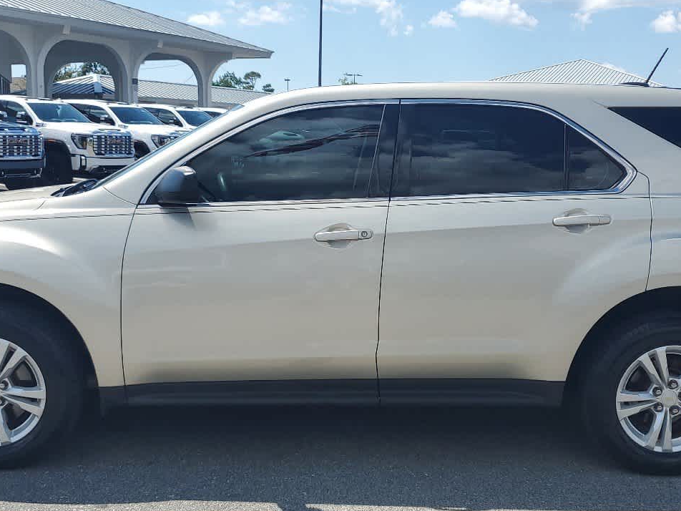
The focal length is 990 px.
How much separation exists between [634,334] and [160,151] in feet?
7.99

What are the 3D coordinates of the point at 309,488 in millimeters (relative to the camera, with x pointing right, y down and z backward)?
(-144, 1080, -4567)

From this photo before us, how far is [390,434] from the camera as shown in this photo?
5378mm

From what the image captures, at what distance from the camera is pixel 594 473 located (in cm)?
481

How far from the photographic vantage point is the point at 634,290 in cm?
463

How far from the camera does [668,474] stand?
4753 mm

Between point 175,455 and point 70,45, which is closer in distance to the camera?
point 175,455

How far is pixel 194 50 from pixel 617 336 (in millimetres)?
38516

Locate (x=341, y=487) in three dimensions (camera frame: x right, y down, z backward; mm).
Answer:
(5, 1081, -4585)

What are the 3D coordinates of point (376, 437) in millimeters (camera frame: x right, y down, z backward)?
(195, 983, -5327)

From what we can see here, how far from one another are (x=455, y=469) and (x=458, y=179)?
142cm

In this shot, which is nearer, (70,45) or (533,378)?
(533,378)

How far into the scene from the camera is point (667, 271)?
463 centimetres

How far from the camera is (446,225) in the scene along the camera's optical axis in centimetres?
466

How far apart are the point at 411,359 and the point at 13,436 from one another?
193 centimetres

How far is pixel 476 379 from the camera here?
15.5 feet

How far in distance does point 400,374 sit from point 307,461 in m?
0.69

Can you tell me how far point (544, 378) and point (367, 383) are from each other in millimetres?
848

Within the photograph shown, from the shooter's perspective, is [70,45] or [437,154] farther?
[70,45]

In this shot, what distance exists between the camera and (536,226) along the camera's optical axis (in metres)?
4.66

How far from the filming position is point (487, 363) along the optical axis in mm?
4700
